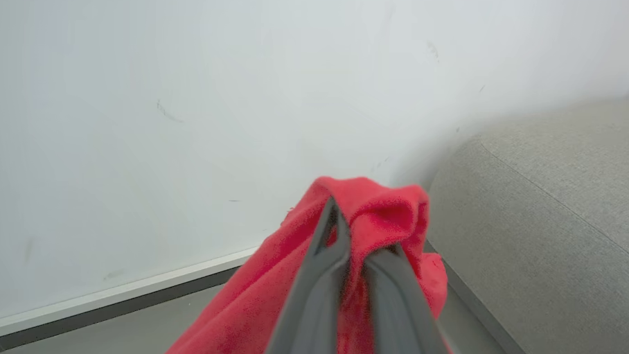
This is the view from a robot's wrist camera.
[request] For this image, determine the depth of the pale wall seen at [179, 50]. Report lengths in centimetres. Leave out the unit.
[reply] 42.5
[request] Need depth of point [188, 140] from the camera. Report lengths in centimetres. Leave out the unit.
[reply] 49.7
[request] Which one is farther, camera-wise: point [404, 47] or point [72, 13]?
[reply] point [404, 47]
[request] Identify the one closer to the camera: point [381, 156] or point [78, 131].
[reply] point [78, 131]
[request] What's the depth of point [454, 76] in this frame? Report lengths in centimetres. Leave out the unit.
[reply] 63.1
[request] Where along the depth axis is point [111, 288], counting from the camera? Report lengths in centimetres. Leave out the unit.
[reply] 59.0
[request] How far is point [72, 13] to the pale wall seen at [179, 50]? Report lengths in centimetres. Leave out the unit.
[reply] 10.8
